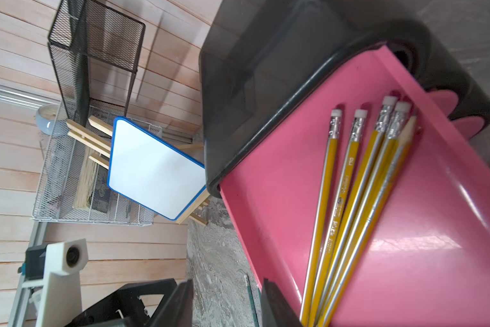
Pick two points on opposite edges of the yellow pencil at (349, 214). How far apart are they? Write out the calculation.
Real size ≈ 15.7 cm
Edges: (316, 310), (390, 96)
Apparent size = √((390 − 316)² + (310 − 96)²) = 226 px
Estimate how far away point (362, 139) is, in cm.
14.4
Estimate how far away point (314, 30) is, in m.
0.12
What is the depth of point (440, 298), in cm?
12.4
